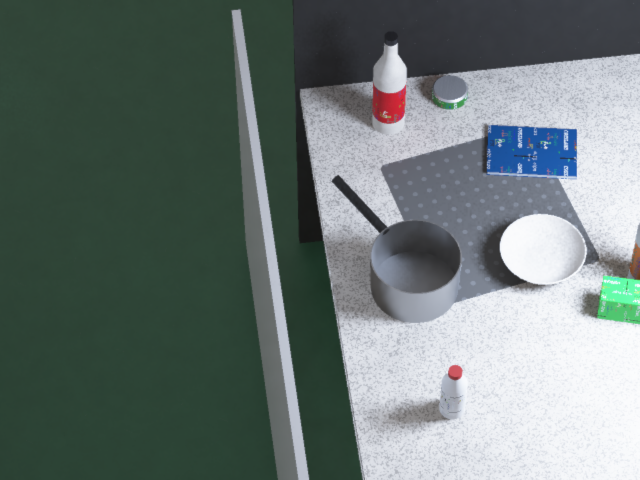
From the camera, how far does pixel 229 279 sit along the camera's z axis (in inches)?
208.14

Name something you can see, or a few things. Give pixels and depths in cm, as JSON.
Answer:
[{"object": "bowl", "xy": [543, 249], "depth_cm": 456.4}, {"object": "pot", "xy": [410, 265], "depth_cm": 454.1}]

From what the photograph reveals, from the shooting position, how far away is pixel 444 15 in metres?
4.71

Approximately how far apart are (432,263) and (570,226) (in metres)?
0.32

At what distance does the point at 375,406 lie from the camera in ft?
14.20

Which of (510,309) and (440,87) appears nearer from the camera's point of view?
(510,309)

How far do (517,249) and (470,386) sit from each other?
1.229ft

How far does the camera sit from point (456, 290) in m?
4.46

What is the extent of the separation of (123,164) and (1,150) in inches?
13.35

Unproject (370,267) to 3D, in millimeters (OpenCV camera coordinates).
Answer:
(110, 60, 4440)

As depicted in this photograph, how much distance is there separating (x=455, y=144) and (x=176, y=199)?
991mm

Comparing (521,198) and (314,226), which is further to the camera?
(314,226)

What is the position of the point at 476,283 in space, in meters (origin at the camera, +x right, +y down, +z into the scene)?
(0.347, 0.096, 4.515)

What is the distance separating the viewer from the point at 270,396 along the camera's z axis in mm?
4833

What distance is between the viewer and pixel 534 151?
4.72 meters

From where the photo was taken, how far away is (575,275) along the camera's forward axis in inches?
178.23

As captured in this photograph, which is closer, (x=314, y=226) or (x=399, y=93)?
(x=399, y=93)

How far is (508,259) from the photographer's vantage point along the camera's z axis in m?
4.52
